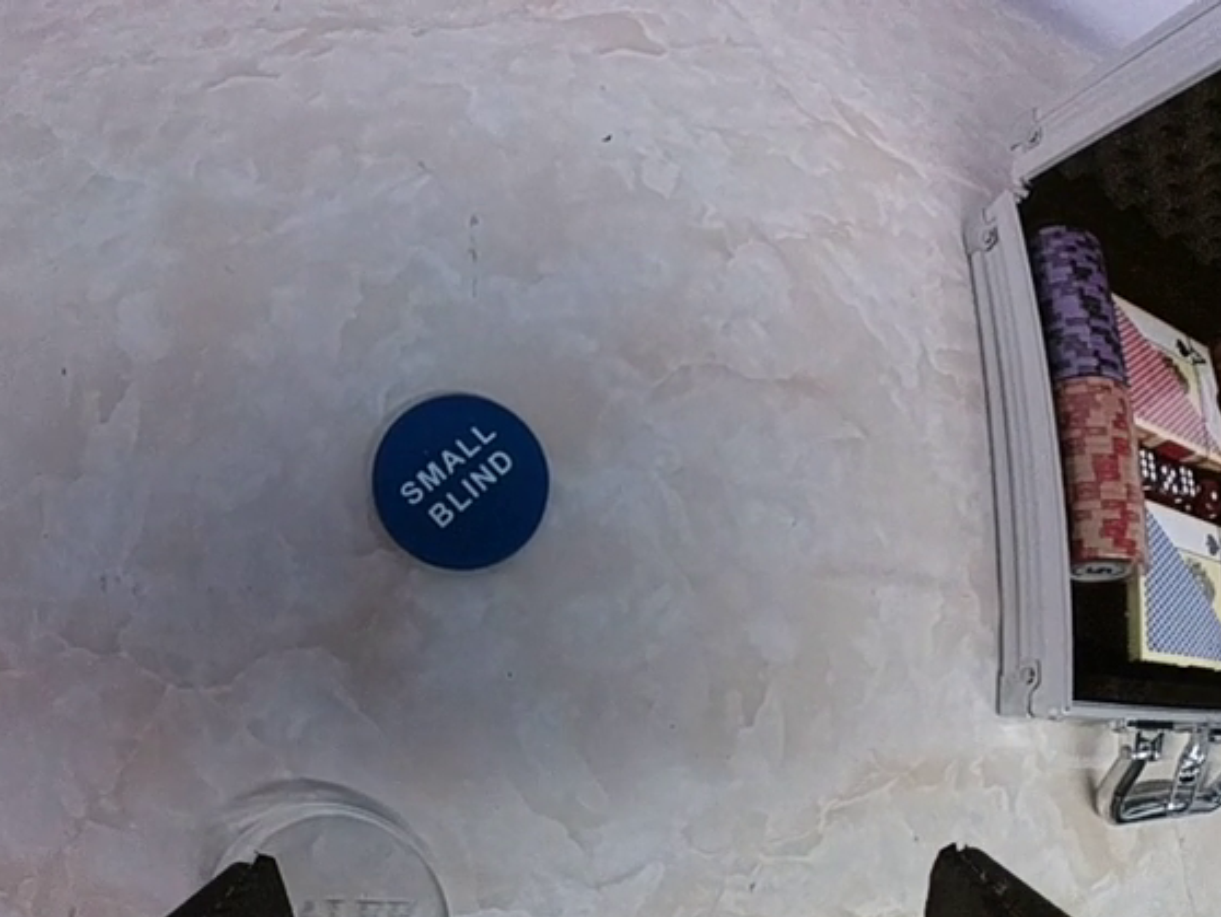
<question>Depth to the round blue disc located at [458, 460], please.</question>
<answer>Approximately 0.208 m.</answer>
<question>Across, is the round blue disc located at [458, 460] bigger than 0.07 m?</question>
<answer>No.</answer>
